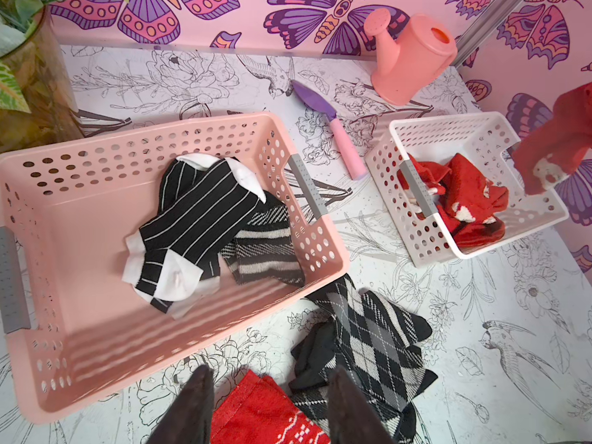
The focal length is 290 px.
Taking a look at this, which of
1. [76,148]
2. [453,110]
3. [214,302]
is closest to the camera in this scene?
[76,148]

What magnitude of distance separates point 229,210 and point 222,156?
82 mm

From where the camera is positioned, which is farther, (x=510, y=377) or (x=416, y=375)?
(x=510, y=377)

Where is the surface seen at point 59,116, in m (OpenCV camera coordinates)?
(-0.236, -0.099, 0.265)

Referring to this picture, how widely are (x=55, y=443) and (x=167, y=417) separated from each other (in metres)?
0.277

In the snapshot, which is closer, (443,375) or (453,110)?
(443,375)

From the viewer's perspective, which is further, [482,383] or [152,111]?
[482,383]

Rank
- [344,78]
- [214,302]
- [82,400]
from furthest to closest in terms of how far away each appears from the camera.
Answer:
[344,78] → [214,302] → [82,400]

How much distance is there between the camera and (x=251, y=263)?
0.338 meters

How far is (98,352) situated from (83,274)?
0.254 ft

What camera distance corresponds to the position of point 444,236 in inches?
15.34

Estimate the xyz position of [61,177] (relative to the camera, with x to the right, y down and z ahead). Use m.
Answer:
(-0.242, -0.043, 0.274)

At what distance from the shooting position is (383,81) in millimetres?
582

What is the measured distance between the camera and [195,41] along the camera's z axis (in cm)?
48.4

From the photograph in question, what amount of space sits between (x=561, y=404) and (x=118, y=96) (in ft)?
2.537

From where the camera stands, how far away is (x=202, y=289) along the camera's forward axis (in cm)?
31.7

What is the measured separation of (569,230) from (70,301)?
89.8 cm

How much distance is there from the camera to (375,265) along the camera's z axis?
0.434 meters

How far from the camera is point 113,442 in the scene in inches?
9.79

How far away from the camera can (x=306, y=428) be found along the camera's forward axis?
10.93 inches

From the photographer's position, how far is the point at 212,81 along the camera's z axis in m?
0.454

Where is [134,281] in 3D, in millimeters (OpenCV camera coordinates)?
(-168, 57, 283)

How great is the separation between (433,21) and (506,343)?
1.730 feet
